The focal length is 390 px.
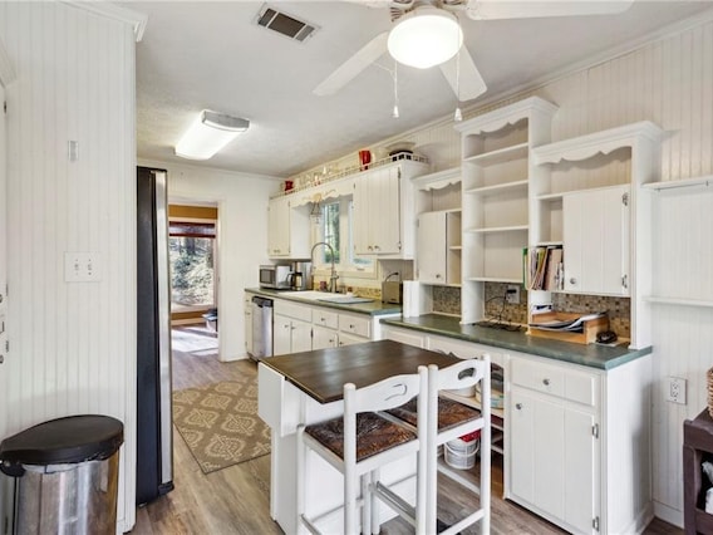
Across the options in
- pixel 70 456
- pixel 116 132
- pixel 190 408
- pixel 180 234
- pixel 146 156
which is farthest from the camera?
pixel 180 234

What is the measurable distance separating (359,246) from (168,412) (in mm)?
2193

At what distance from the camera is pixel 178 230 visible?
27.5ft

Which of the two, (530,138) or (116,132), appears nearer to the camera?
(116,132)

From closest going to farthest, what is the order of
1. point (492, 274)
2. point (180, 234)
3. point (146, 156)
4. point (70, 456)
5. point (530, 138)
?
point (70, 456) < point (530, 138) < point (492, 274) < point (146, 156) < point (180, 234)

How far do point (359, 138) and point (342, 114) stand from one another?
0.67 meters

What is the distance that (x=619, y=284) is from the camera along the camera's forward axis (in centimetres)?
202

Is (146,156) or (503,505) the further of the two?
(146,156)

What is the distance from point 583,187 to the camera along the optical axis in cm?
236

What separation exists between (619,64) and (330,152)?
2.81 metres

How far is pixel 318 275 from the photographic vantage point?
507 cm

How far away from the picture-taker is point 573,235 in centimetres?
218

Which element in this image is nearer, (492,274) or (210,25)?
(210,25)

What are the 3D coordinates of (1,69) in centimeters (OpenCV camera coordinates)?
(-139, -77, 153)

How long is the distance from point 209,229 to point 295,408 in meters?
7.81

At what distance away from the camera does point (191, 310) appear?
8.67 meters

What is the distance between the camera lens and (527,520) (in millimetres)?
2027

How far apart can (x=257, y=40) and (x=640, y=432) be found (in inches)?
115

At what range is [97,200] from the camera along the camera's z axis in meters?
1.86

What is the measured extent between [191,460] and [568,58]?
3.51 meters

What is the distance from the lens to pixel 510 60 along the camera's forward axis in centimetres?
233

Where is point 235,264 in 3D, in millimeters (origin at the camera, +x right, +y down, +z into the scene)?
(-1646, -43, 5304)

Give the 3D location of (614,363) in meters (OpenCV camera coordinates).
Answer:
(1.20, 0.45, 1.80)
